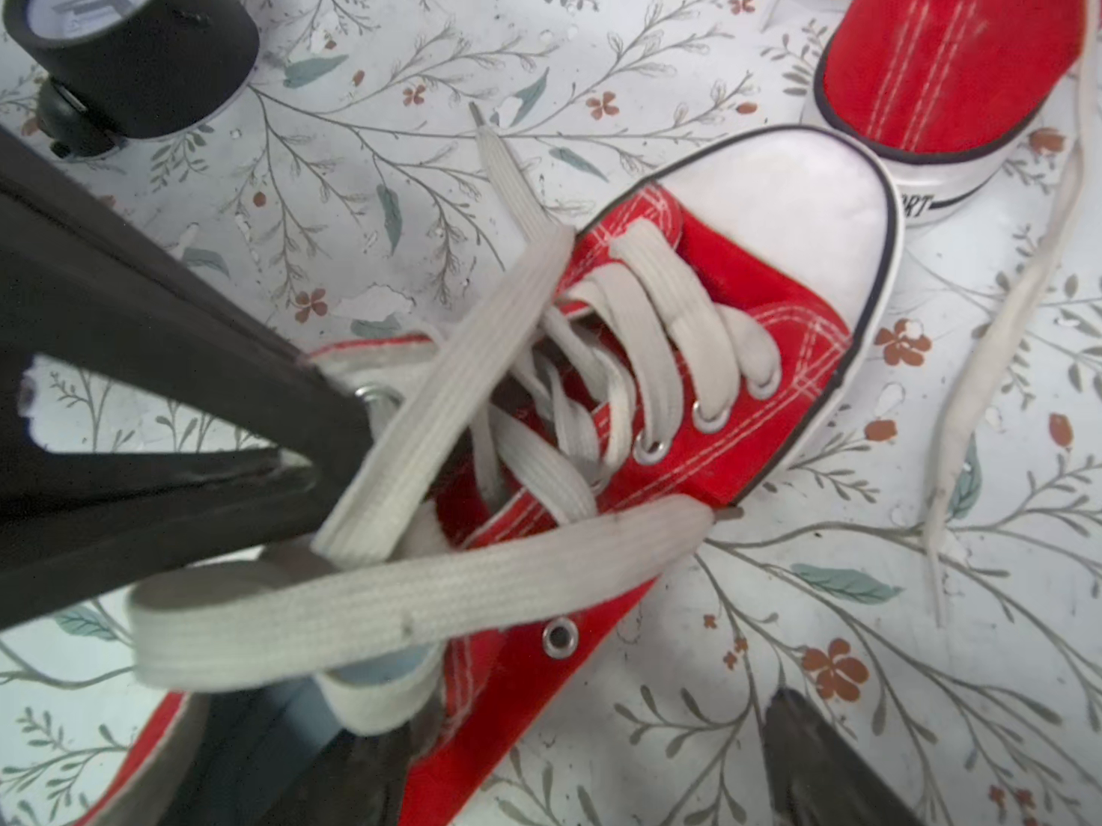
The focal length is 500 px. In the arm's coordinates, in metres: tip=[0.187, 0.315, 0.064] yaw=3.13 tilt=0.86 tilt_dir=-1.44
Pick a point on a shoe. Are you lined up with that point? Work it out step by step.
Shoe: pixel (651, 363)
Where the gripper would land if it went straight down: (618, 699)
Gap right in the image ≈ 0.014 m
Gap up in the image ≈ 0.065 m
Image right, in the arm's axes = (cos(yaw), sin(yaw)) = (cos(3.13), sin(3.13)) = (-1.000, 0.012)
Image up, in the arm's axes = (-sin(yaw), cos(yaw)) = (-0.012, -1.000)
Move = gap right * image right + gap up * image up = 0.014 * (-1.000, 0.012) + 0.065 * (-0.012, -1.000) = (-0.015, -0.065) m
Target = tip + move = (0.187, 0.315) + (-0.015, -0.065) = (0.172, 0.250) m
Length of the move = sqrt((-0.015)^2 + (-0.065)^2) = 0.067 m
Lined up (within 0.02 m)? 0.067 >= 0.02, so no
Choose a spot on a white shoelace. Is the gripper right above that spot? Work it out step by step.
White shoelace: pixel (976, 385)
Where the gripper would land if it went straight down: (618, 699)
Gap right in the image ≈ 0.110 m
Gap up in the image ≈ 0.082 m
Image right, in the arm's axes = (cos(yaw), sin(yaw)) = (cos(3.13), sin(3.13)) = (-1.000, 0.012)
Image up, in the arm's axes = (-sin(yaw), cos(yaw)) = (-0.012, -1.000)
Move = gap right * image right + gap up * image up = 0.110 * (-1.000, 0.012) + 0.082 * (-0.012, -1.000) = (-0.111, -0.081) m
Target = tip + move = (0.187, 0.315) + (-0.111, -0.081) = (0.076, 0.234) m
Length of the move = sqrt((-0.111)^2 + (-0.081)^2) = 0.137 m
Lined up (within 0.02 m)? 0.137 >= 0.02, so no
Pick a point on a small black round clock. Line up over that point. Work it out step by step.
Small black round clock: pixel (147, 61)
Where the gripper would land if it went straight down: (618, 699)
Gap right in the image ≈ -0.195 m
Gap up in the image ≈ 0.227 m
Image right, in the arm's axes = (cos(yaw), sin(yaw)) = (cos(3.13), sin(3.13)) = (-1.000, 0.012)
Image up, in the arm's axes = (-sin(yaw), cos(yaw)) = (-0.012, -1.000)
Move = gap right * image right + gap up * image up = -0.195 * (-1.000, 0.012) + 0.227 * (-0.012, -1.000) = (0.192, -0.229) m
Target = tip + move = (0.187, 0.315) + (0.192, -0.229) = (0.379, 0.086) m
Length of the move = sqrt(0.192^2 + (-0.229)^2) = 0.299 m
Lined up already (within 0.02 m)? 0.299 >= 0.02, so no
